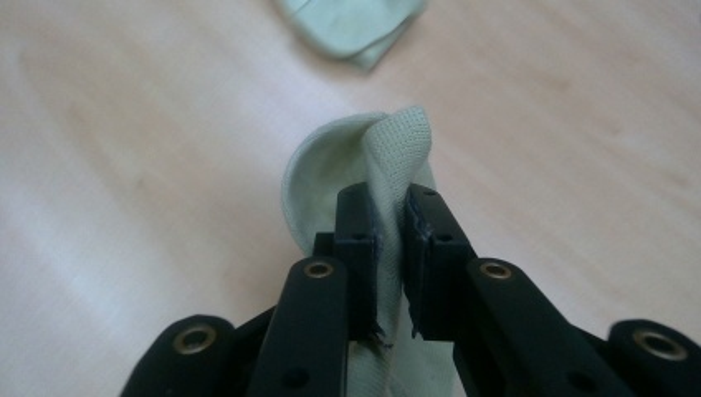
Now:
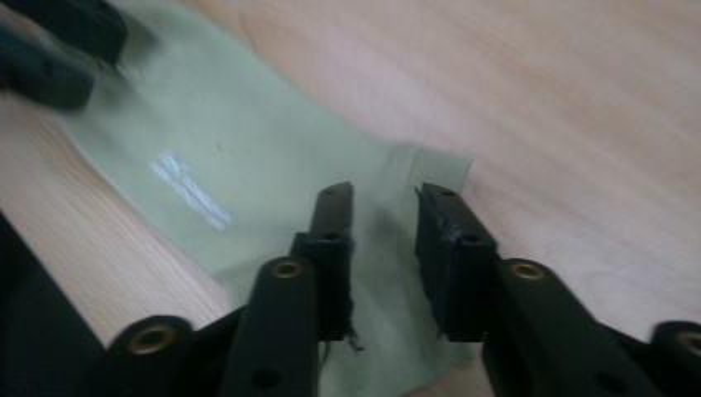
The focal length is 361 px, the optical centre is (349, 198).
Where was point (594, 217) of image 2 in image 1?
out of view
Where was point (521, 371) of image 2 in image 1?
on the gripper
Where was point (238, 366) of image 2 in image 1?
on the gripper
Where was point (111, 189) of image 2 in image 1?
out of view
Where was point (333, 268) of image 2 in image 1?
on the gripper
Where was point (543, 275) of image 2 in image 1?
on the gripper
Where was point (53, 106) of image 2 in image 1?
moved
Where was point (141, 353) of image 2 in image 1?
on the gripper
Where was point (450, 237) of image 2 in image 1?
on the gripper
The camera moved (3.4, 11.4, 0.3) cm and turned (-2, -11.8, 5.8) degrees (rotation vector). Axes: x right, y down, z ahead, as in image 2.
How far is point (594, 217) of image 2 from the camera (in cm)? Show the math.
Match in image 1: out of view, so can't triangulate
Depth by eye ≈ 12.3 cm
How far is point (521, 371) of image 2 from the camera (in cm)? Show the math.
Match in image 1: it moves with the camera, so can't triangulate
Depth by eye ≈ 6.0 cm
